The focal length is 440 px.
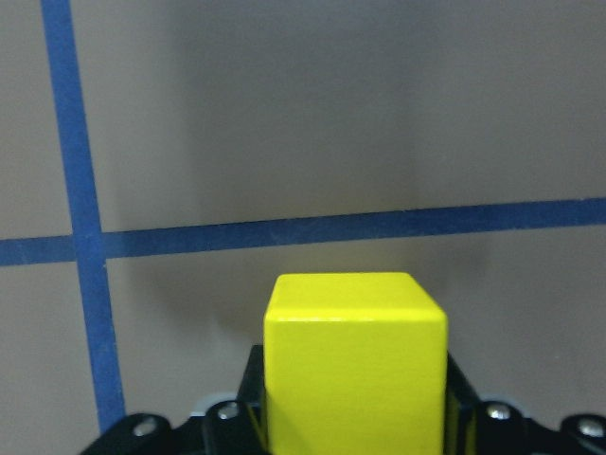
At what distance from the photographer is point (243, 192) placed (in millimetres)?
169

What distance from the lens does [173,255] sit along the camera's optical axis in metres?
0.172

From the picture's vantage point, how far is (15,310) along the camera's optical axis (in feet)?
0.575

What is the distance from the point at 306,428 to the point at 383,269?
6.9 centimetres

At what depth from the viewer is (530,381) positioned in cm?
18.3

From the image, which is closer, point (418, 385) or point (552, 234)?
point (418, 385)

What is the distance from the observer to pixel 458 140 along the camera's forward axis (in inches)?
6.56

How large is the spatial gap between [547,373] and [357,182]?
4.42 inches

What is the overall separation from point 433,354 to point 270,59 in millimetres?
114

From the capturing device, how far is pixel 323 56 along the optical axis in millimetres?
161

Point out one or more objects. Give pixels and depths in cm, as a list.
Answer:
- block [355, 360]: 12.5 cm

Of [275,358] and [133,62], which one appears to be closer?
[275,358]

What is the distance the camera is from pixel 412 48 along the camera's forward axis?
0.529ft

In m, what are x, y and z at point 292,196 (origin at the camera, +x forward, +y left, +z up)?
(0.169, 0.007, 0.011)

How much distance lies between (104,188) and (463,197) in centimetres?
13.7

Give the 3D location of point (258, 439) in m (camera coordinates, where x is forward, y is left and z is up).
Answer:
(0.100, 0.012, -0.048)

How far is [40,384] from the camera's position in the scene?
0.180 m

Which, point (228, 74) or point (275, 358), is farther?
point (228, 74)
